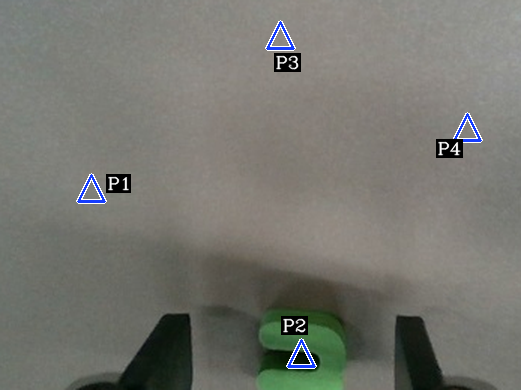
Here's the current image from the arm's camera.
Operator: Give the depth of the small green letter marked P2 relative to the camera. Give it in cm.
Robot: approx. 17.0 cm
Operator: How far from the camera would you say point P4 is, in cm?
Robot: approx. 14.6 cm
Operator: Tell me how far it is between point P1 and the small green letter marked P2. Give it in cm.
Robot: approx. 7.4 cm
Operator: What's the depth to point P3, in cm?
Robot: approx. 14.4 cm
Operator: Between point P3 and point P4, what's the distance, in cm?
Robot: approx. 5.4 cm
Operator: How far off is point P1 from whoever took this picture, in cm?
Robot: approx. 16.3 cm
